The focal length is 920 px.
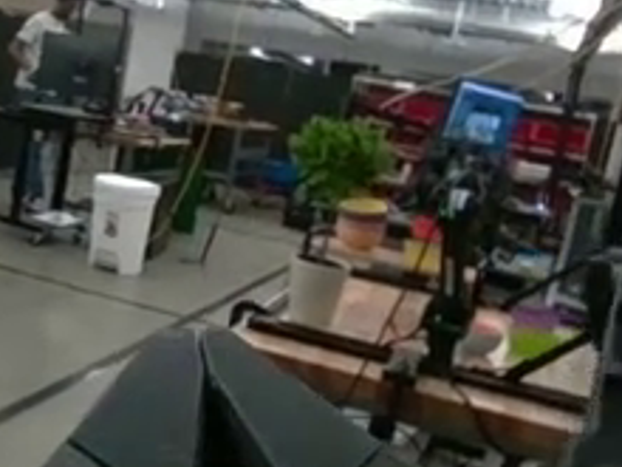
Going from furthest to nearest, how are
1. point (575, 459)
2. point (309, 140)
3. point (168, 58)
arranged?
1. point (168, 58)
2. point (309, 140)
3. point (575, 459)

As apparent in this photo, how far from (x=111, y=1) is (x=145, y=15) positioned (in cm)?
24.6

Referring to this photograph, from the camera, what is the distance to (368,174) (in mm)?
2117

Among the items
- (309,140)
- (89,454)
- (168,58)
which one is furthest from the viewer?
(168,58)

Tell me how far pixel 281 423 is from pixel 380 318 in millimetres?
2107

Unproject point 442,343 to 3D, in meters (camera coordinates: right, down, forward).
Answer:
(0.250, 0.220, 1.926)

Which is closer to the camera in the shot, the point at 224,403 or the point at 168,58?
the point at 224,403

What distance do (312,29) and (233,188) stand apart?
46.35 inches

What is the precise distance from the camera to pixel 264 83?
19.420 ft

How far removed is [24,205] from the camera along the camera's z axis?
6.353 meters

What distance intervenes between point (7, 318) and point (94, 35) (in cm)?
223.9

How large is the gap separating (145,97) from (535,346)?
4.310 m

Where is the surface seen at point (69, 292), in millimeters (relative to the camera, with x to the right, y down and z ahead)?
(-1413, 351, 5222)

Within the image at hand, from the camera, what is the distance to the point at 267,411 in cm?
8.2

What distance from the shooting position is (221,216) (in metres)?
6.494

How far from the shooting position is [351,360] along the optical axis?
1894mm

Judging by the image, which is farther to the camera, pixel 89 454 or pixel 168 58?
pixel 168 58

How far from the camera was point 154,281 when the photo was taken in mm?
5840

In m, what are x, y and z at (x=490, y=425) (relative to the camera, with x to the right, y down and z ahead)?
(0.315, 0.350, 1.779)

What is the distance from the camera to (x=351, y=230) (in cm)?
237.8

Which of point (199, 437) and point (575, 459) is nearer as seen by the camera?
point (199, 437)

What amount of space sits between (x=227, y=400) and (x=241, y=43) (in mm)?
5928

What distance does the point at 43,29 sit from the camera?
5.891 meters
